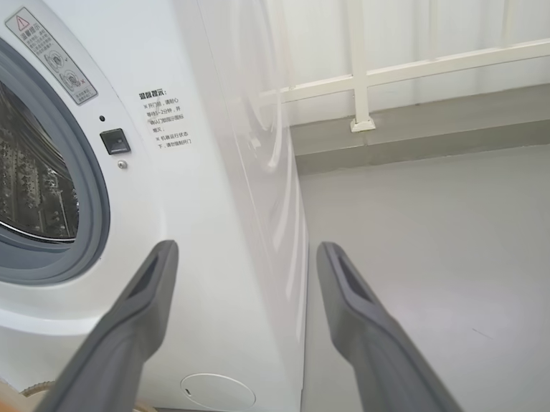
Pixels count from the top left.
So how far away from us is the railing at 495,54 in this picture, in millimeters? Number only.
971
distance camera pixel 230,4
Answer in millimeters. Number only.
330
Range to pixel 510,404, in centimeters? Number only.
49.4
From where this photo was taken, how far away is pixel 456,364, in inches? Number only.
21.8
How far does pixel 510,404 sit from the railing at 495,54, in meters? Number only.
0.863
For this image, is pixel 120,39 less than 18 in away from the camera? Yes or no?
Yes.
